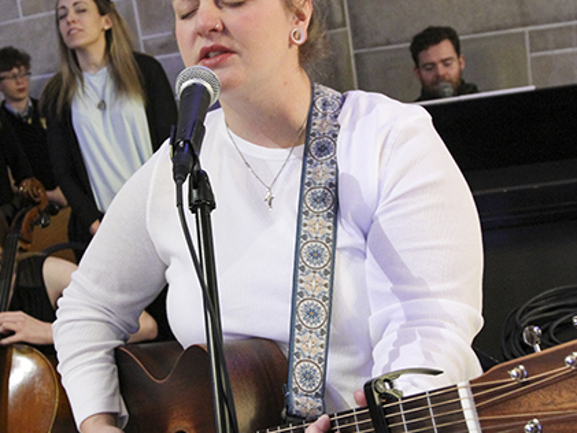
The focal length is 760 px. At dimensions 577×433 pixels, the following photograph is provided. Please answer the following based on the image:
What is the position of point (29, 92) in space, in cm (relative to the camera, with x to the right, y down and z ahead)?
(-133, -63, 389)

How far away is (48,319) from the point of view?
6.85 ft

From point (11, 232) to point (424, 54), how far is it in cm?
193

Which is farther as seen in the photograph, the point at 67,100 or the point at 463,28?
the point at 463,28

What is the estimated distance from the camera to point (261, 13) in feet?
3.59

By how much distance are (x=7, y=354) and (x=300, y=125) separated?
1147 millimetres

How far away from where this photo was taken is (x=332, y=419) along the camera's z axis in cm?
97

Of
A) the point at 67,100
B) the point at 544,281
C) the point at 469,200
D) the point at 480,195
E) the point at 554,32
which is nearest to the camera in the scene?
the point at 469,200

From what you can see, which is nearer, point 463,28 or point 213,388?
point 213,388

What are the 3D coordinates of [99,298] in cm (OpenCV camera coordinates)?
(-34, 15, 136)

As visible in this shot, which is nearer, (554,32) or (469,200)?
(469,200)

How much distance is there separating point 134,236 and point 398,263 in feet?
1.60

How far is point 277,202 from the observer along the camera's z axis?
1.16 meters

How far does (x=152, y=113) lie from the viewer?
8.90 ft

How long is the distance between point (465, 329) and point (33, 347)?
1314mm

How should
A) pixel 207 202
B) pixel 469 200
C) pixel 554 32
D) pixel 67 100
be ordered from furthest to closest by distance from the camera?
1. pixel 554 32
2. pixel 67 100
3. pixel 469 200
4. pixel 207 202

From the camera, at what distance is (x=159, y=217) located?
123cm

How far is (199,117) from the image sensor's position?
0.85 metres

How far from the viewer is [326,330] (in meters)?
1.09

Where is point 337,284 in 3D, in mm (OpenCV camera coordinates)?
(71, 99, 1105)

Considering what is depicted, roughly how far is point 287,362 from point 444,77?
236cm

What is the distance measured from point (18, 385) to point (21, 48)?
246 cm

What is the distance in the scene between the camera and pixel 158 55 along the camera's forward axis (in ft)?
11.9
